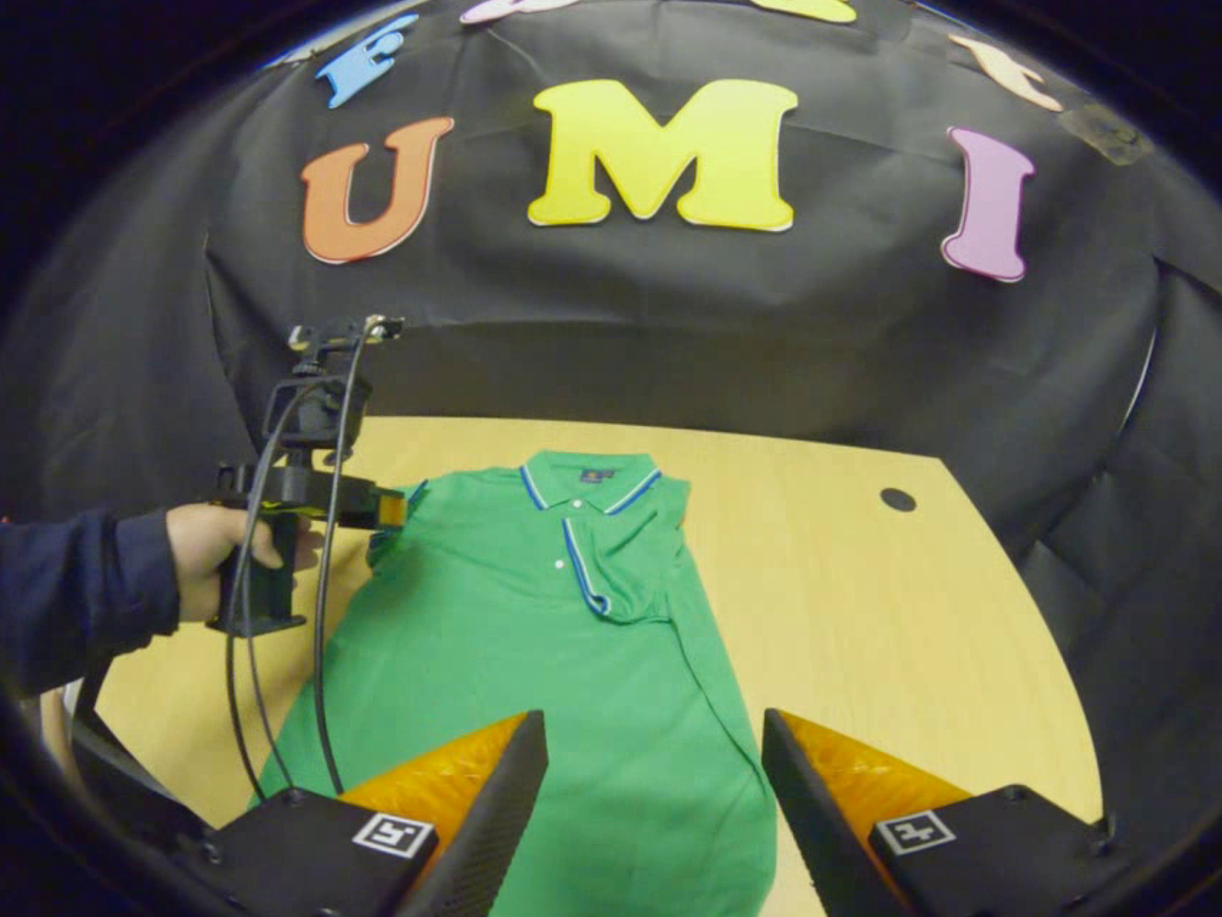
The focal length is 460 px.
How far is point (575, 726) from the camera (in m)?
0.312
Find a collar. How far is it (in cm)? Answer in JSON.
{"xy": [620, 491], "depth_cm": 56.2}
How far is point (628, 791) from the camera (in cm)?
27.0
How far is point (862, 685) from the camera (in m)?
0.339
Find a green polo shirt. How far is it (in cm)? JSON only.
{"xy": [529, 606], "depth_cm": 40.6}
